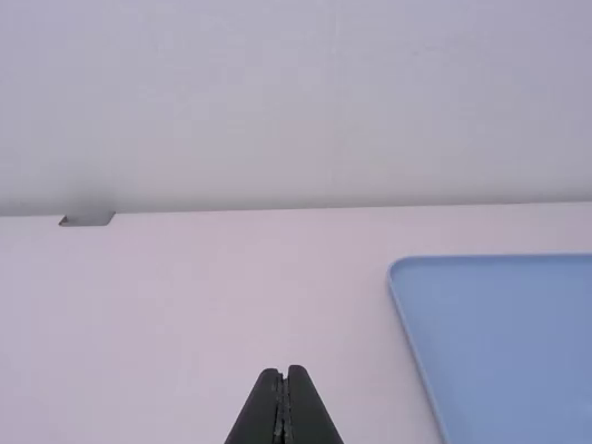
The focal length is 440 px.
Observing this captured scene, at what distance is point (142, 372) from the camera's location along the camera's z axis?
0.338m

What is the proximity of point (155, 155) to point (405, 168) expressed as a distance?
13.01 inches

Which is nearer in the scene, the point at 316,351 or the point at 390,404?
the point at 390,404

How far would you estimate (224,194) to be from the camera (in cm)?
59.3

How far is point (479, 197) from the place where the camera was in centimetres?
61.0

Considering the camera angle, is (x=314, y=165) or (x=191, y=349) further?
(x=314, y=165)

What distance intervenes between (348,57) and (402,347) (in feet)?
1.109

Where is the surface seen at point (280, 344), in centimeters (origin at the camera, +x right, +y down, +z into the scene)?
(-1.3, 10.4, 36.7)

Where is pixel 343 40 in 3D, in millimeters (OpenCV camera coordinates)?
(54, -210, 511)

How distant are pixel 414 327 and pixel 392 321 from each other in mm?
21

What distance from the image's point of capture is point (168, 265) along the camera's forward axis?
466 millimetres

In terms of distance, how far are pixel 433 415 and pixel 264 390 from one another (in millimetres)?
272

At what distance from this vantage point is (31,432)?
0.956ft

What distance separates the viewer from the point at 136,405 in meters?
0.312

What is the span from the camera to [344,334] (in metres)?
0.378

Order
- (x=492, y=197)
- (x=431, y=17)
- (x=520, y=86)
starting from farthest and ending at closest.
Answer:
(x=492, y=197) → (x=520, y=86) → (x=431, y=17)

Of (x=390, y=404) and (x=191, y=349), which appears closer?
(x=390, y=404)

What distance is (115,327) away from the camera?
381mm

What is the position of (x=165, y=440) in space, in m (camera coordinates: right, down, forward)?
(-0.089, 0.148, 0.288)

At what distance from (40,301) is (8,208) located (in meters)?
0.251

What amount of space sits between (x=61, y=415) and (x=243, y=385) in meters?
0.132

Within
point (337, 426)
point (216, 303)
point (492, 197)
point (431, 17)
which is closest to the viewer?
point (337, 426)

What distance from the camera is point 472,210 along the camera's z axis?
576mm
